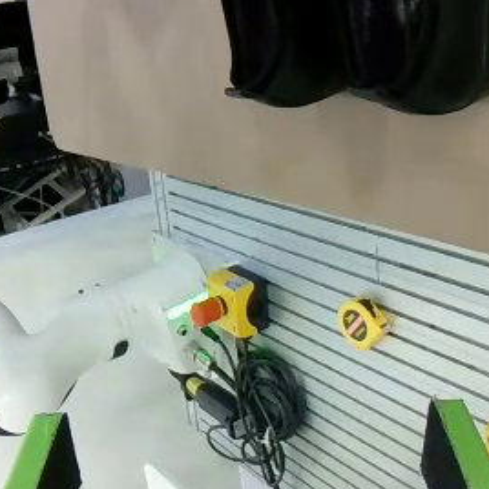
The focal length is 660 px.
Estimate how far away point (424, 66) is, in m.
0.343
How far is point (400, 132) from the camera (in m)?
0.478
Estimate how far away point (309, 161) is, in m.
0.574
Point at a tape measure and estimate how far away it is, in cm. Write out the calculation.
Pixel: (362, 320)
Endpoints: (343, 303), (378, 338)
Span in the image = √((378 − 343)² + (338 − 303)²) = 49 px
Physical span ≈ 5.9 cm
Depth = focal length × physical span / span in the image = 660 × 5.9 / 49 = 79.5 cm
